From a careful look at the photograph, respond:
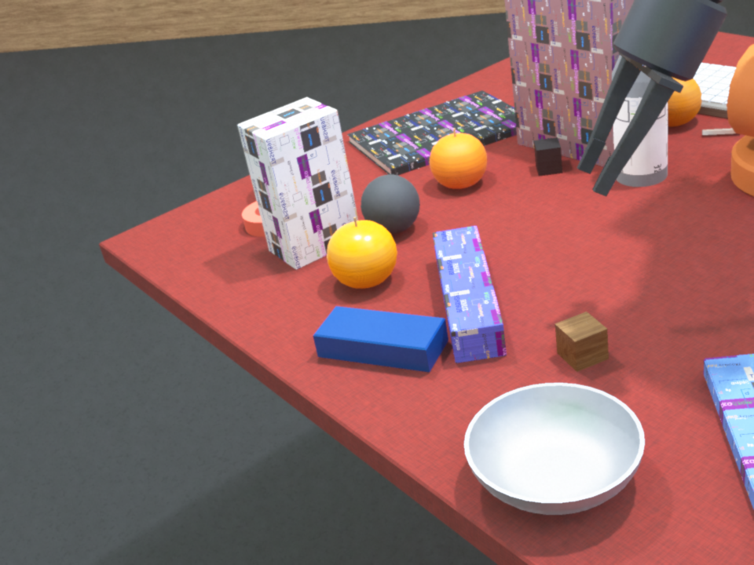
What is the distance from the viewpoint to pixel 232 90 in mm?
3651

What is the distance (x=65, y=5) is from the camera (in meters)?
4.431

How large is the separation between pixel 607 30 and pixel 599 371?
1.376 ft

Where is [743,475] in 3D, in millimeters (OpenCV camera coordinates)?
(262, 138, 689)

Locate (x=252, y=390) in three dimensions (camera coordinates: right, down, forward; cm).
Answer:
(-26.0, 22.6, 202.1)

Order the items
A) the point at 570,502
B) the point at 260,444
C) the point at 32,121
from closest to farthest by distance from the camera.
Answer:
the point at 570,502
the point at 260,444
the point at 32,121

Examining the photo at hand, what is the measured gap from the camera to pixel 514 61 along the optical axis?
1.171 metres

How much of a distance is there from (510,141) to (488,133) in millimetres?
31

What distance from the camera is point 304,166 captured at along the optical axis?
3.313ft

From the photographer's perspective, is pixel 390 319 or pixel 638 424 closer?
pixel 638 424

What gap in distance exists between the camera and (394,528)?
5.335 feet

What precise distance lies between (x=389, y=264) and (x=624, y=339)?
0.808 feet

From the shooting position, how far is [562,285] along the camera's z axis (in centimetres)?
94.3

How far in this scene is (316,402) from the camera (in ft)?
2.786

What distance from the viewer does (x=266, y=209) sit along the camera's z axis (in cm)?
105.0

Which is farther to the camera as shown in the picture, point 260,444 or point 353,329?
point 260,444

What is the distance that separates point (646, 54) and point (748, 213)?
340 millimetres
